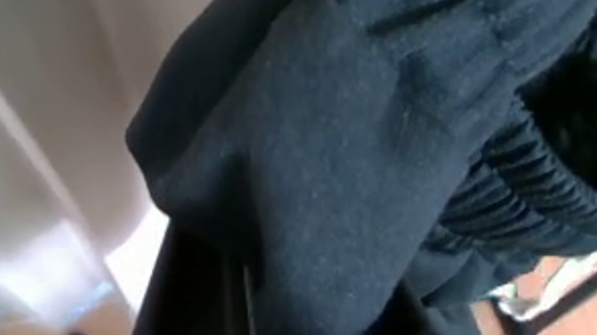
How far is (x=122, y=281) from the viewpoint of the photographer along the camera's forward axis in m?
1.03

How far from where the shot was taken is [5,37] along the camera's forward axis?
0.55 metres

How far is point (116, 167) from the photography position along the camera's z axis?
794mm

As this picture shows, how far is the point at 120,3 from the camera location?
567mm

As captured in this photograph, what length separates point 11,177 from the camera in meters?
0.76

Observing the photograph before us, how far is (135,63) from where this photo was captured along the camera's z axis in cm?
64.6

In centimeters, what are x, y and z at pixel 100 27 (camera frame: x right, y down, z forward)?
(-17.9, -12.7, 58.4)

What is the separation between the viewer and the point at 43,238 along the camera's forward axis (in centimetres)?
90.6

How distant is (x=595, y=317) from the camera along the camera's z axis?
4.000 ft

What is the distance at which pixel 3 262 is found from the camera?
90.1 cm
